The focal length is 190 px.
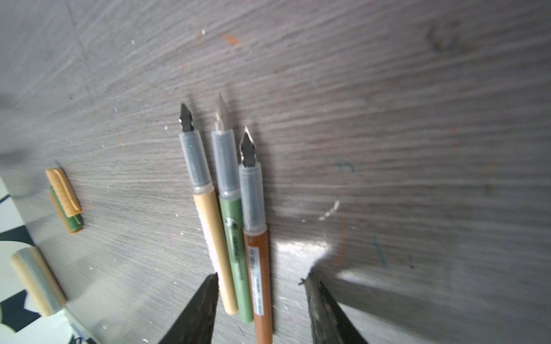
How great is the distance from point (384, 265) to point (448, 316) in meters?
0.025

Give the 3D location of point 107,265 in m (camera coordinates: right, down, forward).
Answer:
(-0.204, 0.112, 0.251)

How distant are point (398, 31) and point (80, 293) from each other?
0.619 metres

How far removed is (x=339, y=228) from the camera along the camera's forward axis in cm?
8.1

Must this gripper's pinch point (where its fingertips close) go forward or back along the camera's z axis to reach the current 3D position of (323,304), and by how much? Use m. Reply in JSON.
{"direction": "back", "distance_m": 0.023}

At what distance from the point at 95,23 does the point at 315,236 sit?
17.4cm

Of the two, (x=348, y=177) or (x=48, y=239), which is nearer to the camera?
(x=348, y=177)

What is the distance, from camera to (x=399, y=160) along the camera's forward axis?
0.063 metres

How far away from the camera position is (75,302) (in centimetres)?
46.6

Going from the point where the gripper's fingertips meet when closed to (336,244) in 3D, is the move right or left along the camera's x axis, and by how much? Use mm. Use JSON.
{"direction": "right", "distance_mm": 32}

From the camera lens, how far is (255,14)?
0.072 m

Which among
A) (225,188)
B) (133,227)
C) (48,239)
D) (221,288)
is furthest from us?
(48,239)

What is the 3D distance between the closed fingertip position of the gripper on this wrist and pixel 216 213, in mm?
41

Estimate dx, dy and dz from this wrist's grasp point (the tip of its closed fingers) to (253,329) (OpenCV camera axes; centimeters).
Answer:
(-0.6, 5.0, 3.8)

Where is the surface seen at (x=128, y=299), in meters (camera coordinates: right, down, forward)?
(-0.174, 0.153, 0.249)

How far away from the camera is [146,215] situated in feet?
0.520

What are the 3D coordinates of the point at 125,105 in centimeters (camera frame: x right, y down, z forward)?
(-9.2, -4.2, 12.8)

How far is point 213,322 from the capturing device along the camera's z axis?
3.26 inches

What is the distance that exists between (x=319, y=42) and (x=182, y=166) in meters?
0.094

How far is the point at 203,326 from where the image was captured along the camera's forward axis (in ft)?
0.241

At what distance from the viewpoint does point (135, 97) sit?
12.0 cm

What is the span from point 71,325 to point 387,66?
3.328ft

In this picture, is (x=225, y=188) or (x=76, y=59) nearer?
(x=225, y=188)

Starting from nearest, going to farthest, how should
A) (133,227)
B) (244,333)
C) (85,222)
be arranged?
(244,333) < (133,227) < (85,222)

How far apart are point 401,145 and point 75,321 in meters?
0.882

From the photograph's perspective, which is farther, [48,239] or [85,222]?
[48,239]

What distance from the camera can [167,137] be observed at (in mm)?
117
